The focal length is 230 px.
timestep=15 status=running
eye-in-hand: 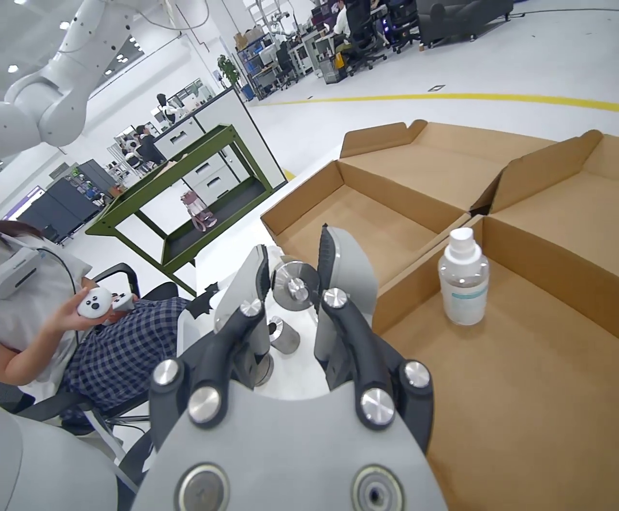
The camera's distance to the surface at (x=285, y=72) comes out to 491.6 cm.
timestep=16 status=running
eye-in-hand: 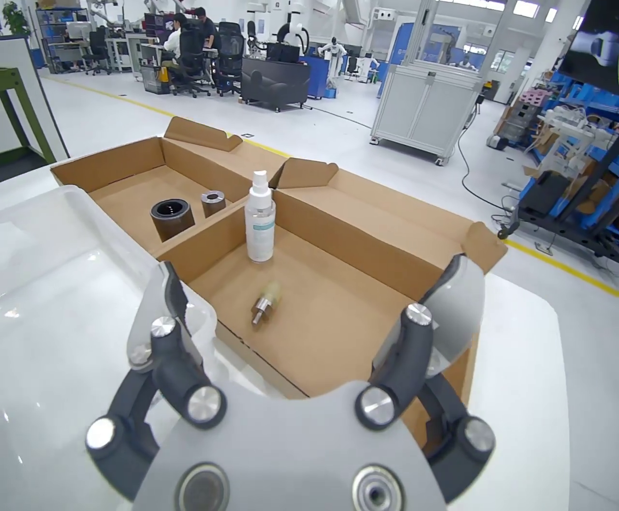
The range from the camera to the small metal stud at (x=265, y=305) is 27.8 cm.
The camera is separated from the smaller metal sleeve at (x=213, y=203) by 36.4 cm.
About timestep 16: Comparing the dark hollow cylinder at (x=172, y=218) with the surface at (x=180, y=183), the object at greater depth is the surface at (x=180, y=183).
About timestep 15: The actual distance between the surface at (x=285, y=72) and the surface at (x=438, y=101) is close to 429.4 cm.
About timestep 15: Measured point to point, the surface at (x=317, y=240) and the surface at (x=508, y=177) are 30.4 cm apart.
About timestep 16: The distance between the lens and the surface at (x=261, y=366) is 22.4 cm.
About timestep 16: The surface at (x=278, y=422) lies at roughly 5.4 cm from the camera.
